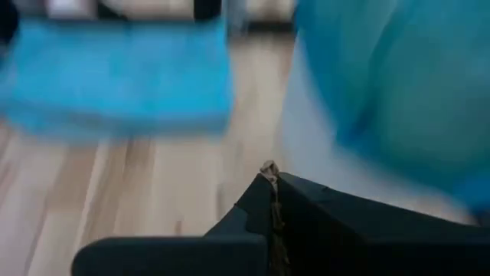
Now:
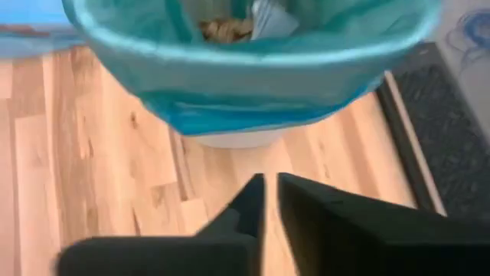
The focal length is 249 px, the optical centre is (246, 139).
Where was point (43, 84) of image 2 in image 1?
[90, 176]
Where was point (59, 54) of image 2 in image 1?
[116, 145]
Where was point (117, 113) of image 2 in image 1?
[161, 220]
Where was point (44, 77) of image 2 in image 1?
[93, 168]
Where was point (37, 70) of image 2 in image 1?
[89, 159]
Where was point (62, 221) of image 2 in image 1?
out of view
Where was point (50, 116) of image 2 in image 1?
[87, 214]
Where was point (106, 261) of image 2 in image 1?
on the gripper
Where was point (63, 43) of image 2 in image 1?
[123, 135]
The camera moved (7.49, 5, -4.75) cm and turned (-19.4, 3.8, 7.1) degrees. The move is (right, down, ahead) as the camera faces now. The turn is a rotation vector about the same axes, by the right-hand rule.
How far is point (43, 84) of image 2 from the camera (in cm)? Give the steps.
Same point in image 1: (90, 176)
Lens distortion: small
With the camera's turn undone = (90, 176) rotated by (19.4, -3.8, -7.1) degrees = (68, 112)
Disparity in y = 112 − 84 = 28 px
Pixels from centre = 112 − 139 = -27 px
Depth = (focal length × move down − pixels from centre × move ahead) / disparity = (249 × 5 − (-27) × (-4.75)) / 28 = (1245 − 128.25) / 28 = 1116.75 / 28 = 39.9 cm
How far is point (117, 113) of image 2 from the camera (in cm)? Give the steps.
Same point in image 1: (161, 220)
Lens distortion: small
With the camera's turn undone = (161, 220) rotated by (19.4, -3.8, -7.1) degrees = (153, 144)
Disparity in x = 153 − 117 = 36 px
Pixels from centre = 153 − 246 = -93 px
Depth = (focal length × move right − pixels from centre × move ahead) / disparity = (249 × 7.49 − (-93) × (-4.75)) / 36 = (1865.01 − 441.75) / 36 = 1423.26 / 36 = 39.5 cm
